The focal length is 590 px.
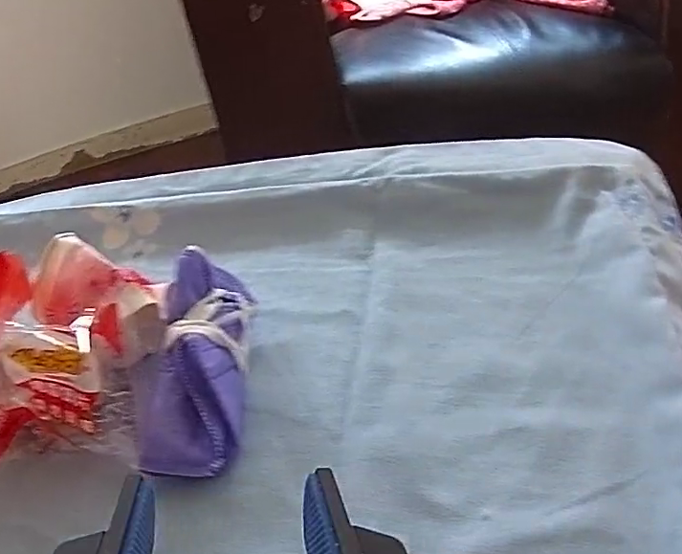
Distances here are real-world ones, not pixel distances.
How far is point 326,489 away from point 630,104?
919 mm

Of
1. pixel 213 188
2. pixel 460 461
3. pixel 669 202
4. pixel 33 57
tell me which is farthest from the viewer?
pixel 33 57

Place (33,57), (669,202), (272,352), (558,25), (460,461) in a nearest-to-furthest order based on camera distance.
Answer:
(460,461), (272,352), (669,202), (558,25), (33,57)

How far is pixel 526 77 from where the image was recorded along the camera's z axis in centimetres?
80.3

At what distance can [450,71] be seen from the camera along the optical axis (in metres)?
0.798

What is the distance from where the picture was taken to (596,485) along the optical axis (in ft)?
0.612

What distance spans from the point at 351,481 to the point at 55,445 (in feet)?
0.401

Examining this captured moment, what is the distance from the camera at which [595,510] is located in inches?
7.06

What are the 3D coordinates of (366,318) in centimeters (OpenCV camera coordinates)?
(1.2, 1.8, 26.4)

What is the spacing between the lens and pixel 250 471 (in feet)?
0.695

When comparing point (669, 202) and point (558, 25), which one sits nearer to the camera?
point (669, 202)

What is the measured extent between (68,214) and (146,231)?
0.062m

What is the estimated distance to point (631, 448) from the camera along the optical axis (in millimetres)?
193

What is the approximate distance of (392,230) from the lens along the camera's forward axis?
0.993 ft

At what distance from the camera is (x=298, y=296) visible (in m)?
0.281

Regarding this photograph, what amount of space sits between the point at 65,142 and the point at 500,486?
64.16 inches

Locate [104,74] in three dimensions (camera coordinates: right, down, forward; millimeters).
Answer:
(-600, -554, 1412)

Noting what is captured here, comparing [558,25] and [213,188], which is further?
[558,25]

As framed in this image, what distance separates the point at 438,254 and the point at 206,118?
137.8 centimetres

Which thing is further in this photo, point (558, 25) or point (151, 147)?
point (151, 147)

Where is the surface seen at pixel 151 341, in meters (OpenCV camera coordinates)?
(-0.075, 0.025, 0.224)

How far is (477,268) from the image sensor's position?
0.276 metres

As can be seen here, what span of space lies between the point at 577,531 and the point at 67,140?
1655mm
